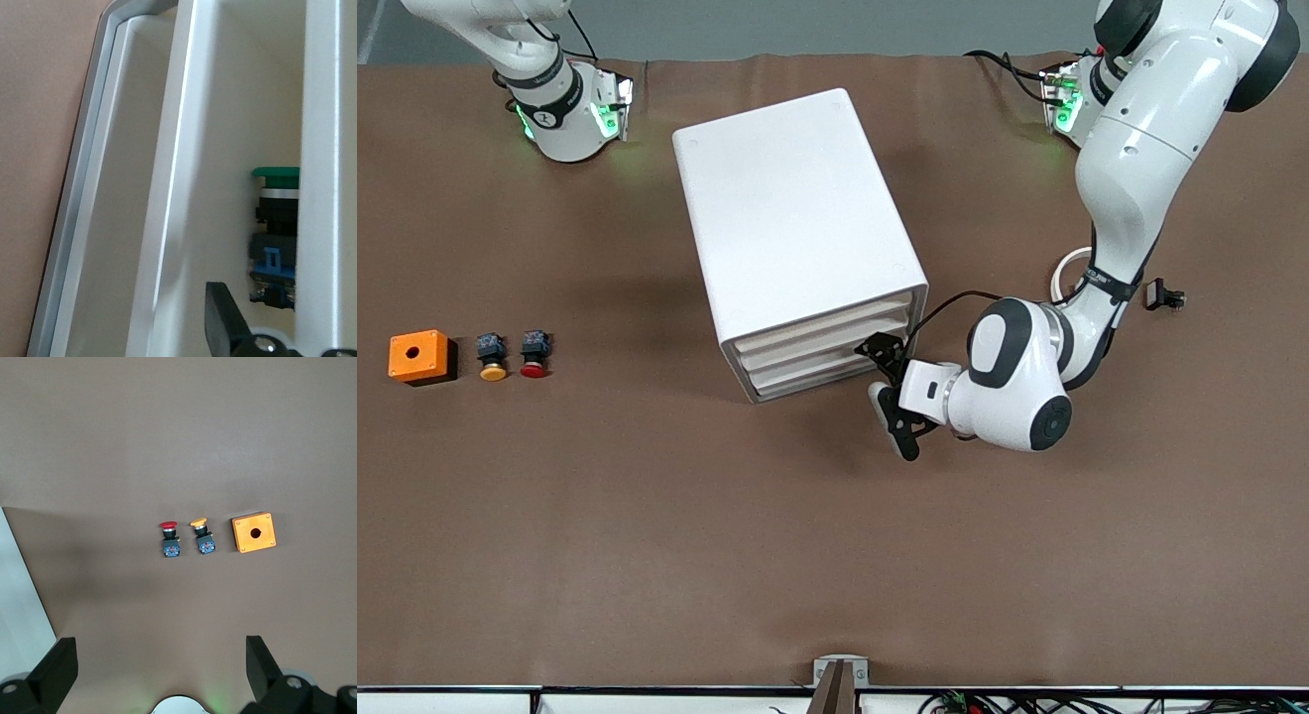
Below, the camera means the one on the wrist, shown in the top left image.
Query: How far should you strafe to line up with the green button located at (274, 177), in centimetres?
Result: right by 10
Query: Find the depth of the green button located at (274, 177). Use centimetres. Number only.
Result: 22
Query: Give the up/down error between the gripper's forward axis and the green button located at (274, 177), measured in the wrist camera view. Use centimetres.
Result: up by 5
